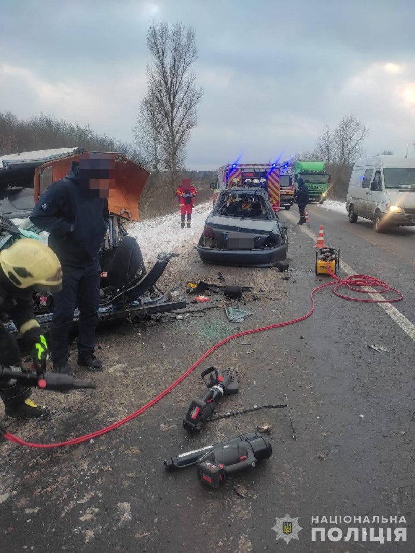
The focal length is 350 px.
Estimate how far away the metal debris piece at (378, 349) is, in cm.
378.5
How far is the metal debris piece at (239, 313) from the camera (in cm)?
480.1
